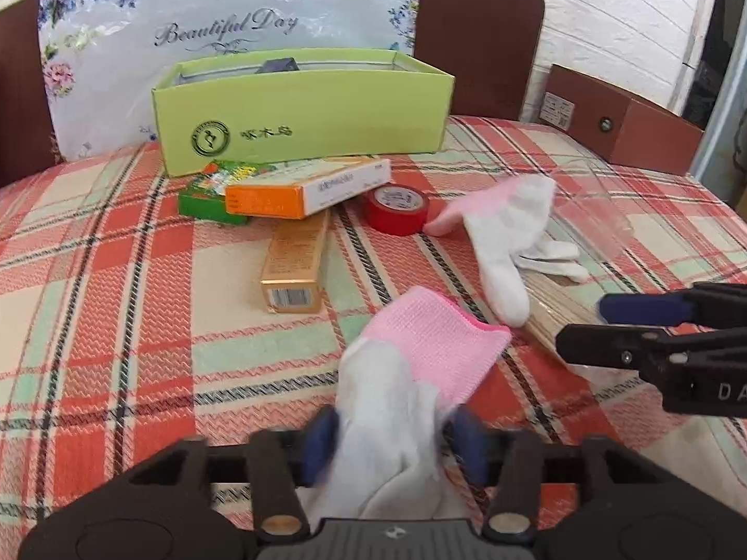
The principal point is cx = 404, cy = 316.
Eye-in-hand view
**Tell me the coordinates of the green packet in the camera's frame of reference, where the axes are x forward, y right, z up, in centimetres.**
[25.1, -13.5, 9.0]

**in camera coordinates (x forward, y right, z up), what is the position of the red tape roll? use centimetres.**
[26.4, 0.2, 7.7]

